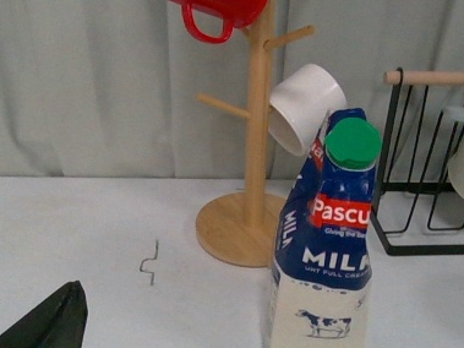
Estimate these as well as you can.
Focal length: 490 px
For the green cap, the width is 3.3 cm.
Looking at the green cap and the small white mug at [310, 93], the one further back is the small white mug.
